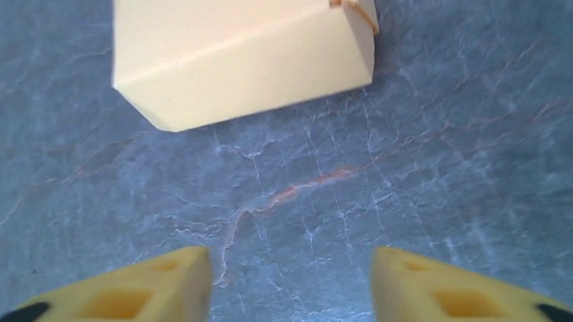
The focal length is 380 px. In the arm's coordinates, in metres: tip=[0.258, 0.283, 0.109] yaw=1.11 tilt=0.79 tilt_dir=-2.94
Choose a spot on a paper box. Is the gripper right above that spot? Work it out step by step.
Paper box: at (239, 20)
Going straight down, the gripper lands at: (401, 222)
Gap right in the picture ~ -0.057 m
Gap up in the picture ~ 0.094 m
Picture right, in the arm's axes = (cos(yaw), sin(yaw)) = (cos(1.11), sin(1.11)) = (0.445, 0.896)
Picture up, in the arm's axes = (-sin(yaw), cos(yaw)) = (-0.896, 0.445)
Move = gap right * picture right + gap up * picture up = -0.057 * (0.445, 0.896) + 0.094 * (-0.896, 0.445) = (-0.110, -0.009) m
Goal = tip + move = (0.258, 0.283) + (-0.110, -0.009) = (0.148, 0.274) m
Distance to move = sqrt((-0.110)**2 + (-0.009)**2) = 0.110 m
Lined up (within 0.02 m)? 0.110 >= 0.02, so no
